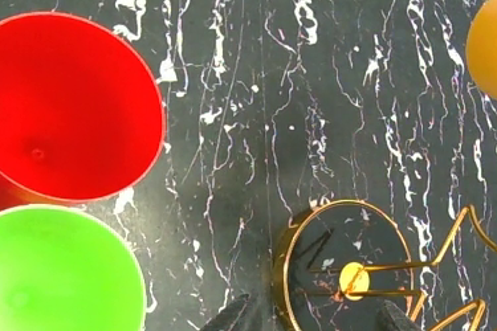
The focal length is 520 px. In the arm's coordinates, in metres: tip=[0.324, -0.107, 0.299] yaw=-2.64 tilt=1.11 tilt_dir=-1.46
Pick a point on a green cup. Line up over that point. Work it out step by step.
Green cup: at (35, 303)
Going straight down, the gripper lands at: (87, 303)
Error right in the picture ≈ -0.042 m
Error up in the picture ≈ 0.001 m
Picture right, in the arm's axes = (cos(yaw), sin(yaw)) = (cos(-2.64), sin(-2.64)) = (-0.877, -0.481)
Picture up, in the arm's axes = (-sin(yaw), cos(yaw)) = (0.481, -0.877)
Move = error right * picture right + error up * picture up = -0.042 * (-0.877, -0.481) + 0.001 * (0.481, -0.877) = (0.037, 0.019) m
Target = tip + move = (0.324, -0.107) + (0.037, 0.019) = (0.361, -0.088) m
Length of the move = sqrt(0.037^2 + 0.019^2) = 0.042 m
Lined up before the move (within 0.02 m)? 0.042 >= 0.02, so no
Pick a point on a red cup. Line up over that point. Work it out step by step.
Red cup: at (58, 102)
Going straight down, the gripper lands at: (87, 303)
Error right in the picture ≈ -0.041 m
Error up in the picture ≈ 0.114 m
Picture right, in the arm's axes = (cos(yaw), sin(yaw)) = (cos(-2.64), sin(-2.64)) = (-0.877, -0.481)
Picture up, in the arm's axes = (-sin(yaw), cos(yaw)) = (0.481, -0.877)
Move = error right * picture right + error up * picture up = -0.041 * (-0.877, -0.481) + 0.114 * (0.481, -0.877) = (0.091, -0.080) m
Target = tip + move = (0.324, -0.107) + (0.091, -0.080) = (0.415, -0.187) m
Length of the move = sqrt(0.091^2 + (-0.080)^2) = 0.121 m
Lined up before the move (within 0.02 m)? 0.121 >= 0.02, so no
